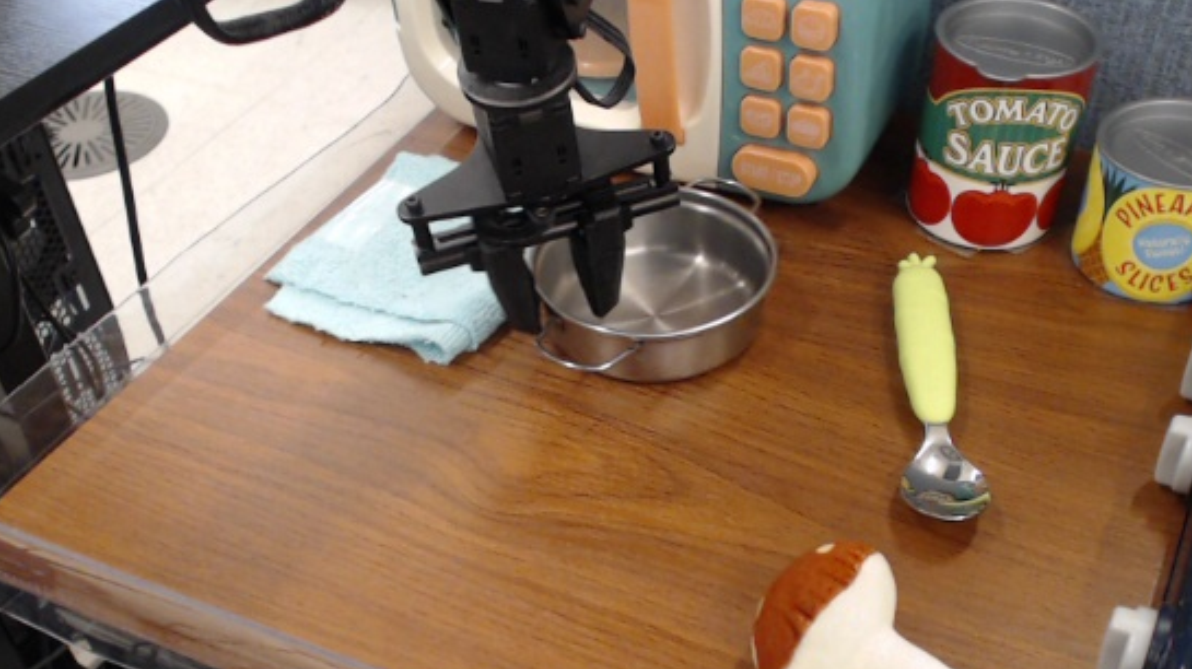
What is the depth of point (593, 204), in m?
0.495
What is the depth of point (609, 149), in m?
0.485
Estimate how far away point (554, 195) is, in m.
0.472
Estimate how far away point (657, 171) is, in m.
0.495
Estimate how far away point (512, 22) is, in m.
0.418
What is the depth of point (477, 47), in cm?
42.7
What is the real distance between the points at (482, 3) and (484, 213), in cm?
8.0
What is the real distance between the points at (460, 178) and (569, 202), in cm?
4.1
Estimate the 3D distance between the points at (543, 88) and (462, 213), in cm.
5.9
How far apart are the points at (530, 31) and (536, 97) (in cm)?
2.2
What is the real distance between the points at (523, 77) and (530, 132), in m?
0.022
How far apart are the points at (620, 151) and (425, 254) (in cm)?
8.0
